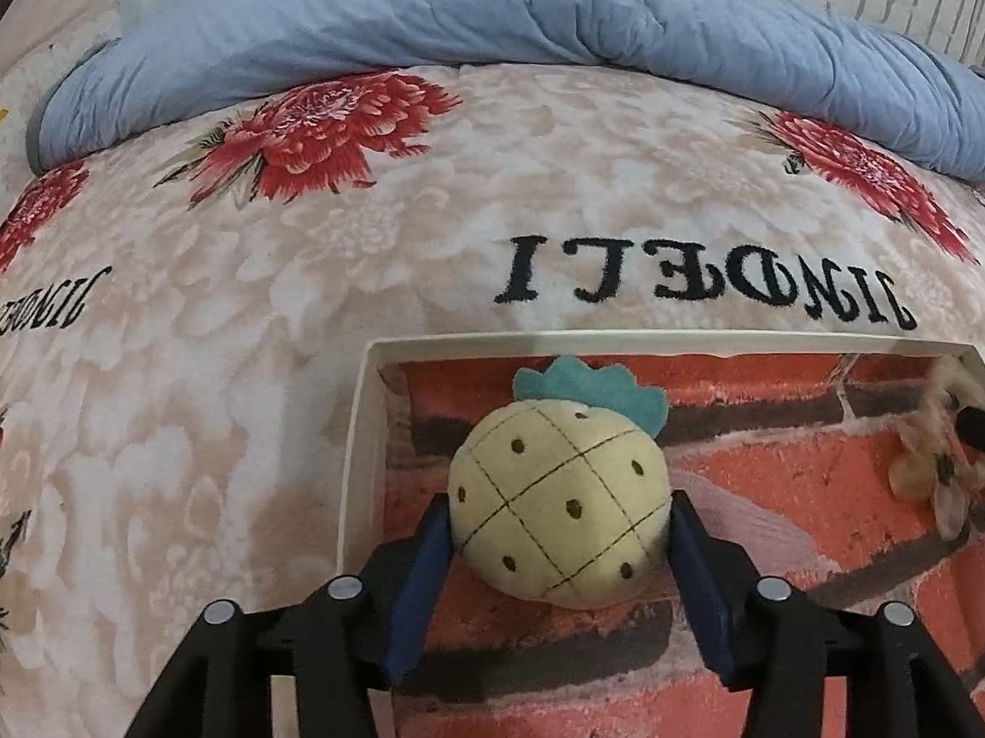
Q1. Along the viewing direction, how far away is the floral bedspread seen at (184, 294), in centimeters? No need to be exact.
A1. 19 centimeters

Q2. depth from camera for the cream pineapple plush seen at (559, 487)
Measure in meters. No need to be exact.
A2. 0.10 meters

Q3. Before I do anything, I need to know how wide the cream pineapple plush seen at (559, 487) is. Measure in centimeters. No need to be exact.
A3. 5 centimeters

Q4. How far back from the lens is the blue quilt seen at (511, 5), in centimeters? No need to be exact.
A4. 34 centimeters

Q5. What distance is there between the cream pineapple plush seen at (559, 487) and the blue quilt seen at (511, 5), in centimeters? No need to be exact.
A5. 49 centimeters

